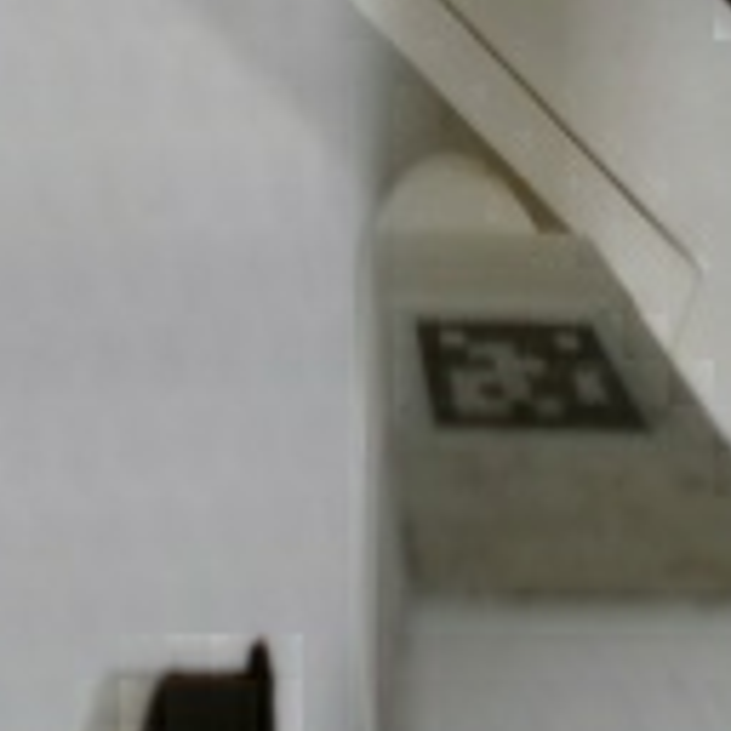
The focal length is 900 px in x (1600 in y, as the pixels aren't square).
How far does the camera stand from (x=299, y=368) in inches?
6.43

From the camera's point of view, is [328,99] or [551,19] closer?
[551,19]

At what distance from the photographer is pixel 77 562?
0.169 meters

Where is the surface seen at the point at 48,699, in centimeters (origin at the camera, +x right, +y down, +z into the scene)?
(-5.7, 3.4, 17.3)

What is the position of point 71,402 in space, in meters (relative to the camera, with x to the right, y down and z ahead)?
(-0.051, 0.003, 0.165)

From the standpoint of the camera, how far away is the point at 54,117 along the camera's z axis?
0.521 feet

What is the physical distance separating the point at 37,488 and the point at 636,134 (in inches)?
4.31

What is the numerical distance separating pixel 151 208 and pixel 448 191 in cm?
5.2

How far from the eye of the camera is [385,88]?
0.156 meters

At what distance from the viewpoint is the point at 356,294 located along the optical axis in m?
0.161

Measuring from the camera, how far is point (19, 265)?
0.162 m

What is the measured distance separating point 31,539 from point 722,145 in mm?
124

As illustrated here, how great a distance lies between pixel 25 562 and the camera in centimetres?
16.9

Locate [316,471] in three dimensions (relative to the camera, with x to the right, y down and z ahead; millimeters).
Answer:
(-9, 11, 166)

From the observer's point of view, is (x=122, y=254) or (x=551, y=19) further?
(x=122, y=254)

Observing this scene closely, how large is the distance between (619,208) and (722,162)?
0.052ft

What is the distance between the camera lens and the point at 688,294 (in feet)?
0.431

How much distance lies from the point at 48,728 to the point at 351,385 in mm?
65

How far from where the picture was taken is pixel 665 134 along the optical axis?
0.129 meters
